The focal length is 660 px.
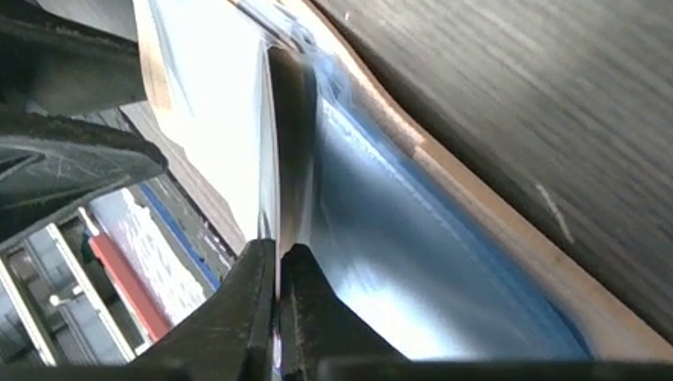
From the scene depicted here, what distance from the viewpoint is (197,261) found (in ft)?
1.190

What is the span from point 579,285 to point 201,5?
0.104 meters

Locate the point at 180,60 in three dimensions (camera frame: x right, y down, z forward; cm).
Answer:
(-4.4, -3.7, 18.1)

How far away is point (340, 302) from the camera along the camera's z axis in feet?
0.340

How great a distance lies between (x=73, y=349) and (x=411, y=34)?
4.245 m

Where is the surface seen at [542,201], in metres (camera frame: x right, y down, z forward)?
(0.030, 0.002, 0.098)

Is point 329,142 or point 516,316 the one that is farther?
point 329,142

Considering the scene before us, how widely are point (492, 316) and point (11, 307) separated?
4.468 metres

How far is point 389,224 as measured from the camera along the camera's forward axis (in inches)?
4.97

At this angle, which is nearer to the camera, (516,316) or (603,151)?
(603,151)

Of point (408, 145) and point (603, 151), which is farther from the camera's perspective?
point (408, 145)

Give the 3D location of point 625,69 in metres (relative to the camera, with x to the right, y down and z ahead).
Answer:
(0.031, -0.013, 0.074)

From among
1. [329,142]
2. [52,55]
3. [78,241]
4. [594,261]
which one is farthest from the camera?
[78,241]

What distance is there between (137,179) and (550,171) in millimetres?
137

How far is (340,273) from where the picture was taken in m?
0.155

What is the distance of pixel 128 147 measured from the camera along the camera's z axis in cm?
18.4

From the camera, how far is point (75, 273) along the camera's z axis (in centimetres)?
406.5

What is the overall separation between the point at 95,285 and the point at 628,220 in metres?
4.284

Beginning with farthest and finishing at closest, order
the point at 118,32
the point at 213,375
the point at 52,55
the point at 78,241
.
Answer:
1. the point at 78,241
2. the point at 118,32
3. the point at 52,55
4. the point at 213,375

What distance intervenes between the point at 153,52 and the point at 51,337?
13.840 ft

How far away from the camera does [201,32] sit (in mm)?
161

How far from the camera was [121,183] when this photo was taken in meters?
0.198

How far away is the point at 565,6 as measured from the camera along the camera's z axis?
0.076 meters
